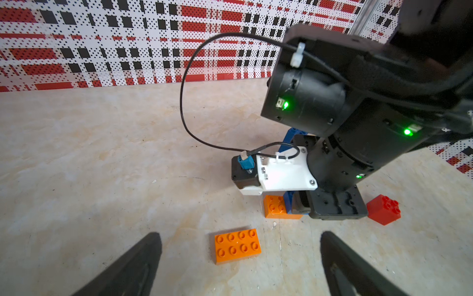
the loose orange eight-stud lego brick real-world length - 6.3 centimetres
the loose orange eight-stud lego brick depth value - 23.3 centimetres
